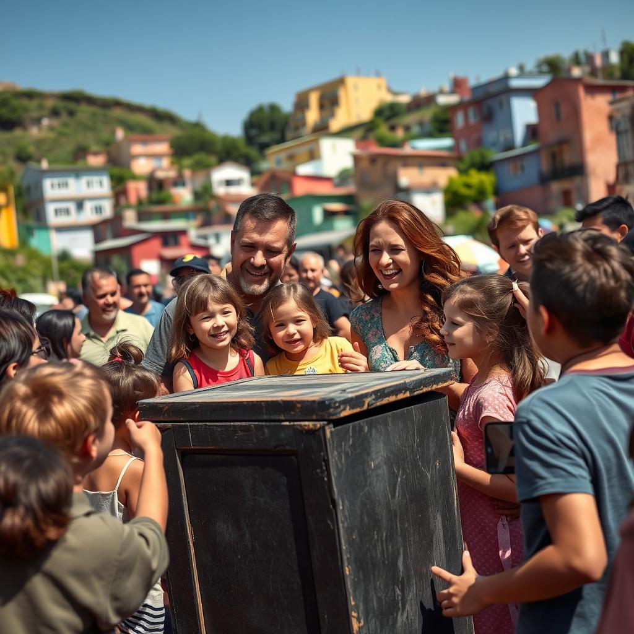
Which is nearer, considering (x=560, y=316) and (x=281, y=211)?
(x=560, y=316)

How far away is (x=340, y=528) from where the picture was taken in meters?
2.36

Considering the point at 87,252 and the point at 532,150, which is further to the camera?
the point at 87,252

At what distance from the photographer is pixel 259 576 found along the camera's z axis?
2586mm

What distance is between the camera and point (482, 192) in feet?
176

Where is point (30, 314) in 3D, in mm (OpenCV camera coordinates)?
(-1707, -13, 4648)

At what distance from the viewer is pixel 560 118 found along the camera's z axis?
166ft

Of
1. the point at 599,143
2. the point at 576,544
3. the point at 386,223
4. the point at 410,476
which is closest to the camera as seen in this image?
the point at 576,544

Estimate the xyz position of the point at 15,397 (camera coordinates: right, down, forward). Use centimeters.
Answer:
(-86, 23, 223)

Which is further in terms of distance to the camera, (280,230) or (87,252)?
(87,252)

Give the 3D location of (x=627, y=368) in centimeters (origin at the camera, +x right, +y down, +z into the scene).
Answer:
(84, 14, 210)

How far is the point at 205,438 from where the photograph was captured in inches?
103

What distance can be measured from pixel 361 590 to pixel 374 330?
6.18ft

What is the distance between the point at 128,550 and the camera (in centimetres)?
214

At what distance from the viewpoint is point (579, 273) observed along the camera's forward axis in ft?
6.70

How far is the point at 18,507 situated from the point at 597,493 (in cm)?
148

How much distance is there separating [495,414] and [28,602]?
1.86 meters

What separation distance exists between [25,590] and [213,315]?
85.7 inches

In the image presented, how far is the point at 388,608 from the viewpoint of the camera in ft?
8.29

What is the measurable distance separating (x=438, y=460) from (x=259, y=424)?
29.6 inches

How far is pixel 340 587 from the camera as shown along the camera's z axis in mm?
2385

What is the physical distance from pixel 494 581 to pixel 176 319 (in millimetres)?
2481

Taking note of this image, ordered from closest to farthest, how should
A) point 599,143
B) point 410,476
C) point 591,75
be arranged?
point 410,476 < point 599,143 < point 591,75
